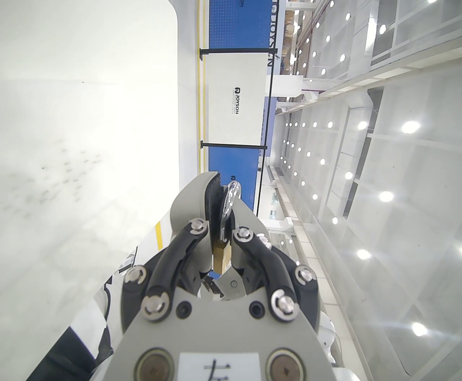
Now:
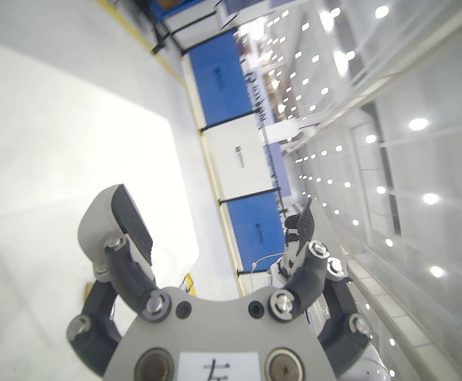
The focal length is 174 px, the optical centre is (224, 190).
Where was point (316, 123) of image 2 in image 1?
[320, 90]
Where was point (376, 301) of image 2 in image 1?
[306, 261]
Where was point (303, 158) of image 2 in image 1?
[293, 123]
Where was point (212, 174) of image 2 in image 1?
[200, 111]
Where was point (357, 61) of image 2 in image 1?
[385, 38]
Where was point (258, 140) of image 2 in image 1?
[262, 88]
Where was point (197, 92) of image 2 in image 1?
[208, 0]
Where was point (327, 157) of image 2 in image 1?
[315, 130]
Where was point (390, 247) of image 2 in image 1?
[334, 224]
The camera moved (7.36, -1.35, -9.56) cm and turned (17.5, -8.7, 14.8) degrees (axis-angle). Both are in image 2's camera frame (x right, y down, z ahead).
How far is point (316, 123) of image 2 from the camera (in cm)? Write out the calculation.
Match in image 1: (320, 90)
Lens distortion: small
Without the rotation = (320, 90) rotated by (-17.5, 8.7, -14.8) degrees = (319, 124)
Disparity in x = 319 - 316 = 3 px, too small to triangulate
Depth ~ 714.7 cm
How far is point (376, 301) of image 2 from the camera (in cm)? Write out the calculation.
Match in image 1: (306, 261)
Lens distortion: too large to triangulate
Depth ~ 584.0 cm
